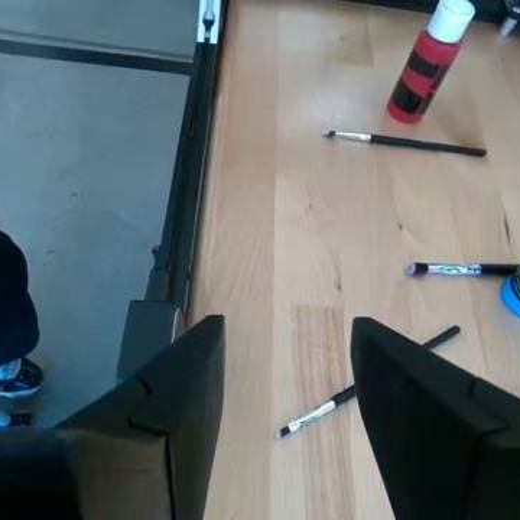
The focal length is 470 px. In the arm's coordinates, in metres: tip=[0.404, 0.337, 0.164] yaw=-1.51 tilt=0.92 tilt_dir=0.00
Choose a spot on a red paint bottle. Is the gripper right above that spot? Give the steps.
Red paint bottle: at (435, 49)
Spot straight below the gripper: (243, 460)
Offset right in the image ≈ 0.138 m
Offset up in the image ≈ 0.278 m
Image right, in the arm's axes = (cos(yaw), sin(yaw)) = (cos(-1.51), sin(-1.51)) = (0.061, -0.998)
Image up, in the arm's axes = (-sin(yaw), cos(yaw)) = (0.998, 0.061)
Move = offset right × image right + offset up × image up = 0.138 × (0.061, -0.998) + 0.278 × (0.998, 0.061) = (0.286, -0.121) m
Target = tip + move = (0.404, 0.337) + (0.286, -0.121) = (0.690, 0.216) m
Length of the move = √(0.286² + (-0.121)²) = 0.311 m
Lined up (within 0.02 m)? 0.311 ≥ 0.02, so no
